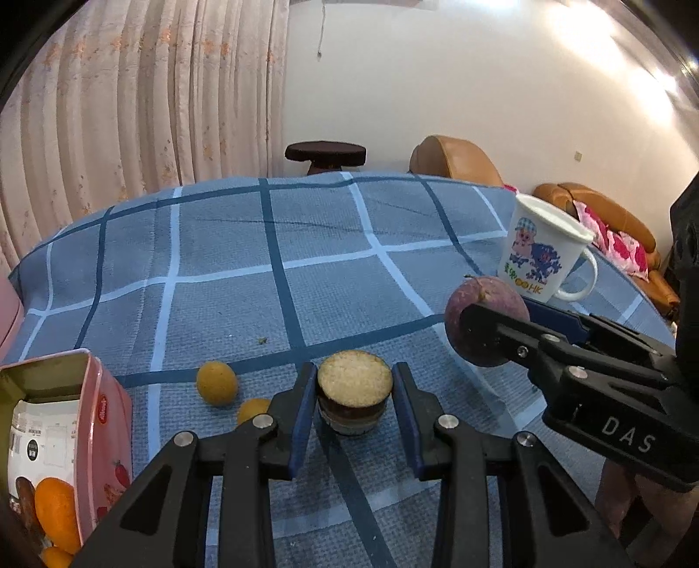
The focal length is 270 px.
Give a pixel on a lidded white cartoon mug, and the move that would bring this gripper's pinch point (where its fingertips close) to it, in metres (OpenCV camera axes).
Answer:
[541,258], offset (0.183, -0.077, 0.080)

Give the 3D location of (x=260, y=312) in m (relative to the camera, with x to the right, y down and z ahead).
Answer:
(-0.071, 0.008, 0.199)

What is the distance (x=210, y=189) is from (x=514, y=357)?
1.026ft

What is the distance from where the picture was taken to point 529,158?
1866 mm

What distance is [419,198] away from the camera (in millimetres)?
314

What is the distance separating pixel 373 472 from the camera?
0.12 meters

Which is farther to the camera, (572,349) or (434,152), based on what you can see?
(434,152)

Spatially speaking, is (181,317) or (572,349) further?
(181,317)

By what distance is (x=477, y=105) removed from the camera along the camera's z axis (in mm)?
1691

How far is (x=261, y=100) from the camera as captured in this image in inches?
60.53

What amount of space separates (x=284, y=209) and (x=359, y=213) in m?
0.08

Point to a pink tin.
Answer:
(106, 420)

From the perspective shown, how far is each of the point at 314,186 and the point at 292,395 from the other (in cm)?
25.8

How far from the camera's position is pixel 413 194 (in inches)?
12.35

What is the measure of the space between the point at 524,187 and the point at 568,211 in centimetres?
56.7

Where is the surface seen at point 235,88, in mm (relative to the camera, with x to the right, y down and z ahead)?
(-803, -1465, 1285)

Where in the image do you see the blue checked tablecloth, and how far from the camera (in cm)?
[270,262], 24.5 cm

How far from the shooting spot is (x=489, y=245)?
31.3cm

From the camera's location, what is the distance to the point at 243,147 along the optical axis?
159.7 centimetres

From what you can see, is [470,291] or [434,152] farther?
[434,152]
